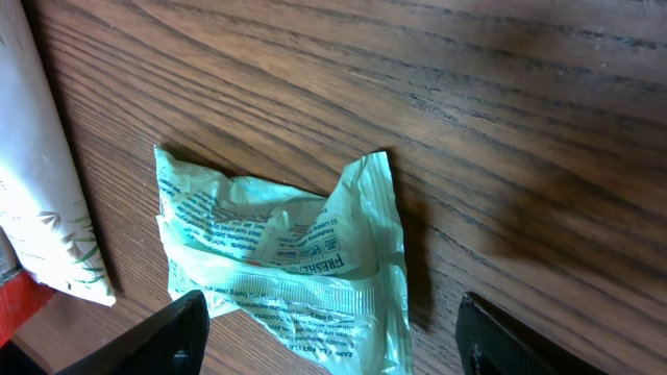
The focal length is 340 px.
Between point (x=348, y=46) and point (x=126, y=174), the more distant from the lens is point (x=126, y=174).
Relative to the camera, point (x=199, y=233) sits at a depth of 119 mm.
Point (x=617, y=303) sits 97 mm from the camera.
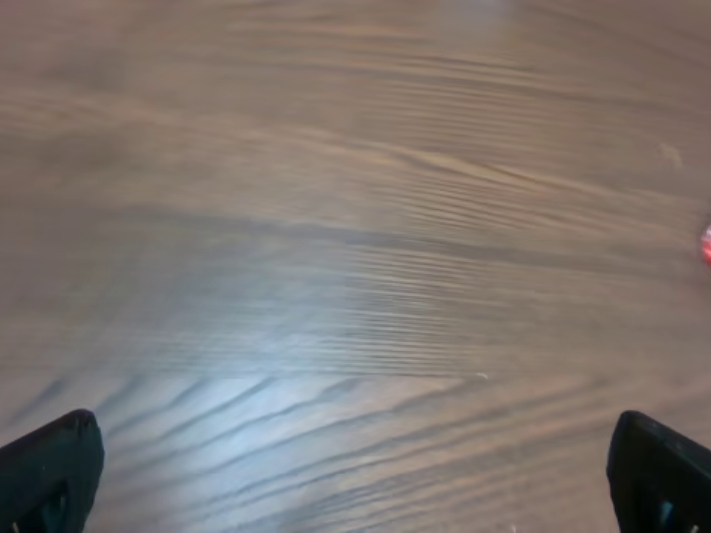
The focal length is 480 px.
Between point (x=366, y=499) and point (x=575, y=122), the more distant from the lens is point (x=575, y=122).
Relative to the camera, point (x=65, y=236) sits at a depth of 237 mm.
Point (x=465, y=364) sits 291 mm from the camera.
